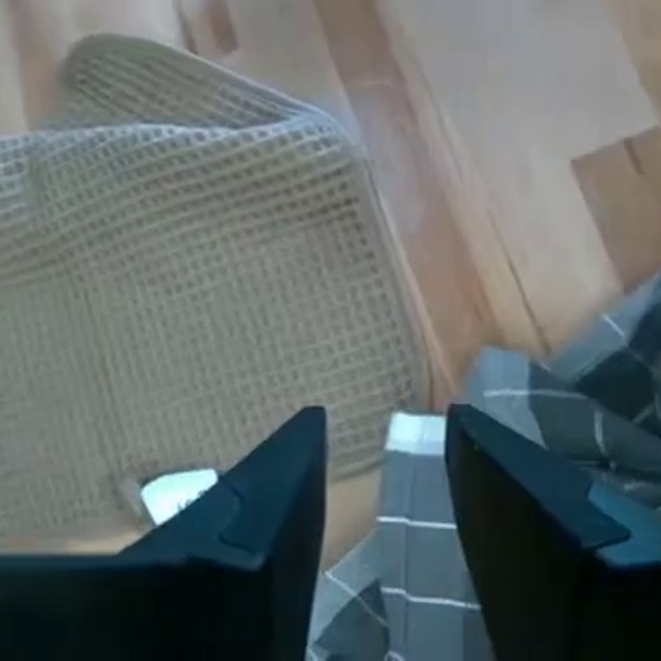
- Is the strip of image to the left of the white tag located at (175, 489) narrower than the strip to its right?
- yes
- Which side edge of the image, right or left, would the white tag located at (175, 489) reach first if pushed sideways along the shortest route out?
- left
